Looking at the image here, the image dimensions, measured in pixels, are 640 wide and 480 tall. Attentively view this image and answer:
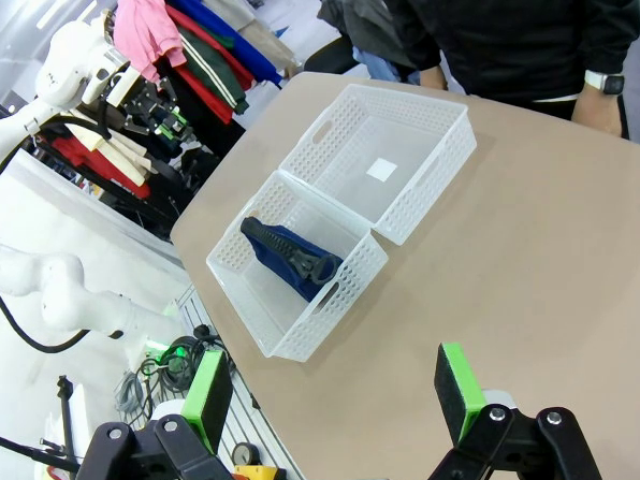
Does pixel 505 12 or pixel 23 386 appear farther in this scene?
pixel 23 386

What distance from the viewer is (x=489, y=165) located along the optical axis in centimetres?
50.3

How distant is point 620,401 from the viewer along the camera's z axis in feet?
0.88

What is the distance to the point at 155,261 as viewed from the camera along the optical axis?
2099 mm

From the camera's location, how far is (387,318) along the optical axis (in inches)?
19.29

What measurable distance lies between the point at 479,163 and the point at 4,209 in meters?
1.99

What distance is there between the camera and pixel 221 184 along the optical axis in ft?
3.25

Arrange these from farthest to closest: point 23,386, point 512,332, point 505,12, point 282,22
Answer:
point 282,22, point 23,386, point 505,12, point 512,332

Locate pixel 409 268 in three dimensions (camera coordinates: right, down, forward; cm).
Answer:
(11.9, 3.8, 50.7)

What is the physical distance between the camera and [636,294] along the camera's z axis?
30.3 centimetres

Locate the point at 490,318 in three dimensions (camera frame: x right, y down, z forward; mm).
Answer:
(191, 88, 404)

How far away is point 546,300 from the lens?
37.0 centimetres

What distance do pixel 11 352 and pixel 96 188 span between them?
1.42m

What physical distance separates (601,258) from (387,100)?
1.415 ft

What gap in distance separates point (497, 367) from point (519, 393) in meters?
0.04

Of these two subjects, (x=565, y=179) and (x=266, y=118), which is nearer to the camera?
(x=565, y=179)

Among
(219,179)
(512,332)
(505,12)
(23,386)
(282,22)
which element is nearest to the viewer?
(512,332)

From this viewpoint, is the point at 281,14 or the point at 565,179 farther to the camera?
the point at 281,14

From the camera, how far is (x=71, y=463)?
1.828 feet

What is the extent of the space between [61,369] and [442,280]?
2.17 m

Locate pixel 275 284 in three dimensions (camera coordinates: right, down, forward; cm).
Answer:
(-7.6, 7.5, 66.0)

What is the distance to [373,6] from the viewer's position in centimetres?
179.6

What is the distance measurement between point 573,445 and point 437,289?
0.40 m
